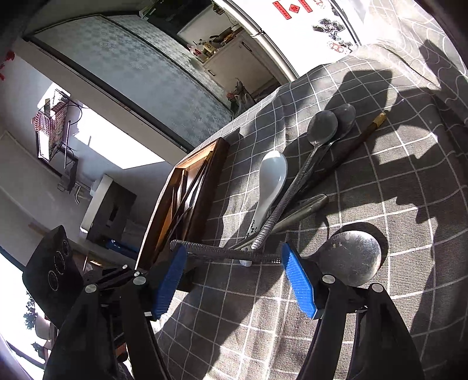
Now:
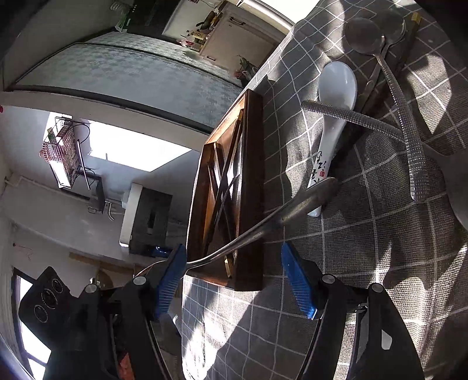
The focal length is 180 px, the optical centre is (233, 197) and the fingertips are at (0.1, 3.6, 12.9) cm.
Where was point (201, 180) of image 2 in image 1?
[165, 199]
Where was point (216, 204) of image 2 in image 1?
[172, 222]
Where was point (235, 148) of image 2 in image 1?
[197, 184]
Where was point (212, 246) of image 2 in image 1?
[161, 255]
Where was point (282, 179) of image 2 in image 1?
[219, 222]
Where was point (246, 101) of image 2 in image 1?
[215, 148]
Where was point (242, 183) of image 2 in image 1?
[193, 214]
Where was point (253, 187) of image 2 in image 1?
[199, 220]
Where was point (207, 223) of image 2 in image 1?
[161, 235]
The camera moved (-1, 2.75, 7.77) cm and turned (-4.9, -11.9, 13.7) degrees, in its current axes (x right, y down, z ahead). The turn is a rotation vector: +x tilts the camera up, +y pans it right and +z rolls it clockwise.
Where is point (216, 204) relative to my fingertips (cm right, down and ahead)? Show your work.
Same point in image 1: (172, 222)
Lens distortion: too large to triangulate
Estimated depth ~ 24.5 cm
Right of the camera = (x - centre x) * depth / focal length = (216 - 233) * 24.5 / 180 = -2.3 cm
Down from the camera = (y - centre y) * depth / focal length = (204 - 197) * 24.5 / 180 = 1.0 cm
Offset = (right, down, depth) - fingertips = (-2.3, 1.0, 24.5) - (0.1, 3.6, 12.9) = (-2.4, -2.6, 11.6) cm
Between the fingers? no
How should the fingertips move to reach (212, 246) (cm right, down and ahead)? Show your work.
Same point in image 1: (161, 255)
Lens distortion: small
Without the rotation = (161, 255) rotated by (4.9, 11.9, -13.7) degrees = (215, 246)
Disparity in x = 215 - 212 = 3 px, too small to triangulate
Estimated depth ~ 25.5 cm
Right of the camera ~ -3.1 cm
Down from the camera ~ 7.3 cm
Offset = (right, down, depth) - fingertips = (-3.1, 7.3, 25.5) - (0.1, 3.6, 12.9) = (-3.2, 3.7, 12.6) cm
Between the fingers? no
